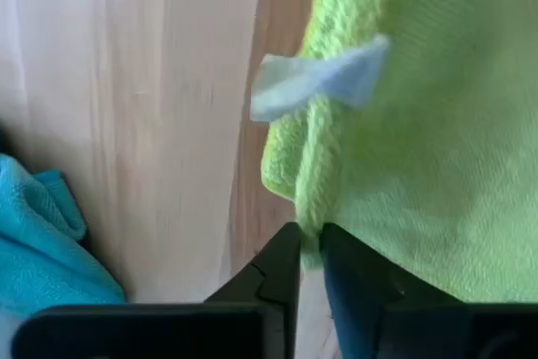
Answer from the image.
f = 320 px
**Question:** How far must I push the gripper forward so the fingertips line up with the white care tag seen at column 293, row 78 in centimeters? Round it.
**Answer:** 2 cm

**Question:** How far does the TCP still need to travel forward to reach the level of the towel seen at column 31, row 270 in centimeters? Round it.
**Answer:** 5 cm

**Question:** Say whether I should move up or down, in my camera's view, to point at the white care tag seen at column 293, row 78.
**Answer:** Up

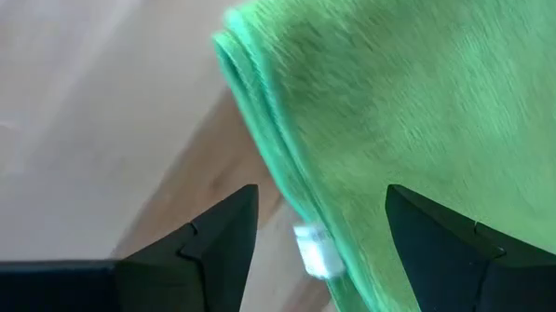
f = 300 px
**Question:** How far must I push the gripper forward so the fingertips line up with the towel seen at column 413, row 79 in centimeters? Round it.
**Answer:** 4 cm

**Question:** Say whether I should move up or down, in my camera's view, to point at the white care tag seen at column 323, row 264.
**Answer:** Down

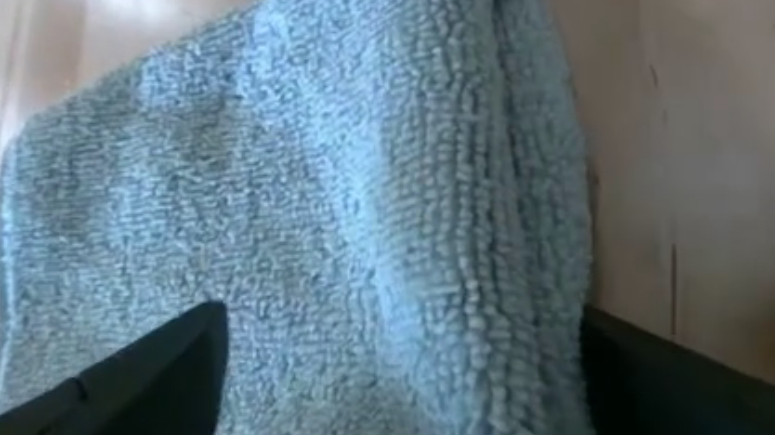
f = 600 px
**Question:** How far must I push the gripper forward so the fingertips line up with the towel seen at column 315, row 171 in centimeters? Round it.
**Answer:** 2 cm

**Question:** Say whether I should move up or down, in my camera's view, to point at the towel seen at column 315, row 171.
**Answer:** Up

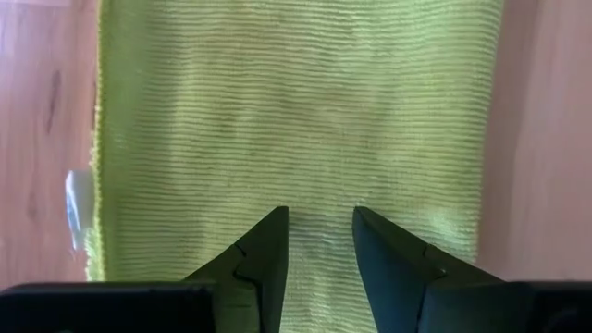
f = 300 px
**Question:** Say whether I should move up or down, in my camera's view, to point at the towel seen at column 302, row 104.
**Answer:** Up

